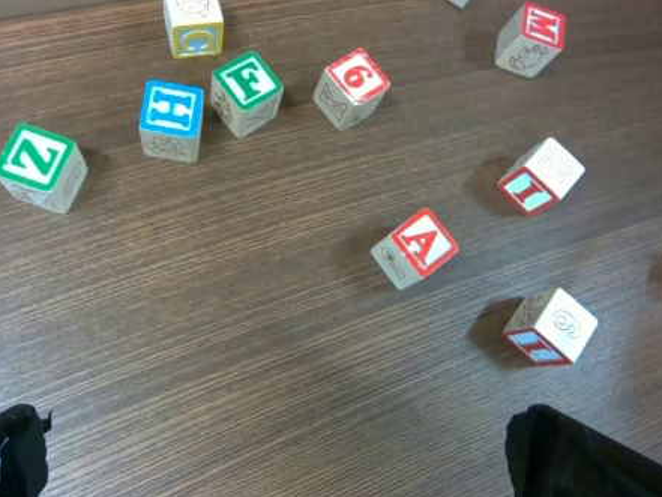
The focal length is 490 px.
Prompt: closer to camera: pixel (583, 201) or the cube at (416, 245)?
Response: It looks like the cube at (416, 245) is nearer.

Prompt: In this image, is pixel (113, 271) over 6 inches away from the camera?
Response: yes

Prompt: how far pixel (113, 271) from the cube at (416, 245)
Response: I get 6.3 inches.

Prompt: Please determine how far apart pixel (638, 32) and pixel (611, 394) are.
Response: Around 11.2 inches, point to point.

Prompt: Range to pixel (611, 394)?
Response: Roughly 11.9 inches from the viewpoint.

Prompt: From where this photo was taken, how far away is pixel (318, 126)?
Response: 12.0 inches, roughly.

Prompt: Could you estimate how much farther pixel (638, 32) is from the camera than pixel (406, 104)?
Response: Something like 3.0 inches.

Prompt: Estimate the distance that separates pixel (406, 104) and pixel (583, 201).
Response: About 5.3 inches apart.

